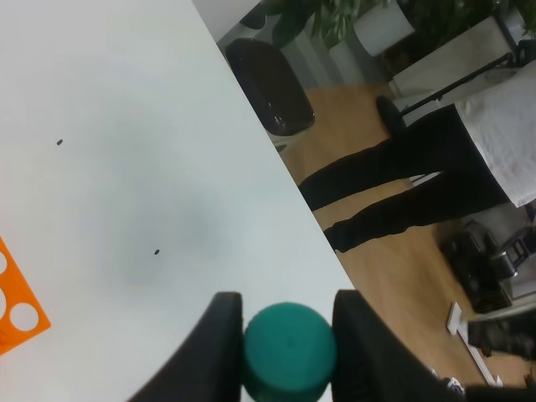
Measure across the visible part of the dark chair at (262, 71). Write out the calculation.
Real size ≈ 25.6 cm
Endpoints: (244, 38), (297, 133)
Size in pixels = √((297 - 244)² + (133 - 38)²) = 109 px
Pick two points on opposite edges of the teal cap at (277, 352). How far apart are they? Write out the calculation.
Real size ≈ 1.9 cm
Endpoints: (244, 352), (336, 352)
Size in pixels = 336 - 244 = 92 px
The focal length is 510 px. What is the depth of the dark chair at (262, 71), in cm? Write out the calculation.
Depth = focal length × real size / size in pixels = 510 × 25.6 / 109 = 119.8 cm
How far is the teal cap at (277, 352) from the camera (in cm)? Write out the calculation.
Depth = focal length × real size / size in pixels = 510 × 1.9 / 92 = 10.5 cm
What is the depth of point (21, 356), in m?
0.337
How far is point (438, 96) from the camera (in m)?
3.152
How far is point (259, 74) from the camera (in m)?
1.170
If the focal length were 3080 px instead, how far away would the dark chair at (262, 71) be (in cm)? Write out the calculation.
Depth = focal length × real size / size in pixels = 3080 × 25.6 / 109 = 723.4 cm
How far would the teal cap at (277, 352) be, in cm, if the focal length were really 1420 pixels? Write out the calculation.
Depth = focal length × real size / size in pixels = 1420 × 1.9 / 92 = 29.3 cm
